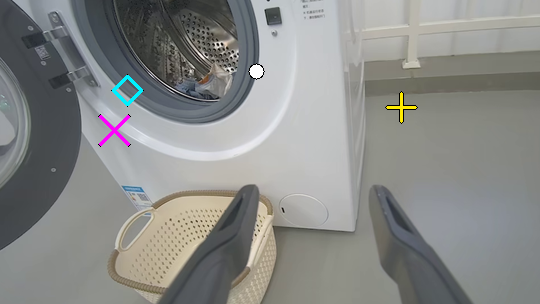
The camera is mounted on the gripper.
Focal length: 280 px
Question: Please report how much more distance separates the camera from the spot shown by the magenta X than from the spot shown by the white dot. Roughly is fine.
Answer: Roughly 6in.

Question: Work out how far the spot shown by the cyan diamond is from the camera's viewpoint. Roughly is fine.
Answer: That's 22in.

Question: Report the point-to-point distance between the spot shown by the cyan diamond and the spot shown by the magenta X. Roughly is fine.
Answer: Around 4in, point to point.

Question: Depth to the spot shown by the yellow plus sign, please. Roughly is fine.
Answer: That's 38in.

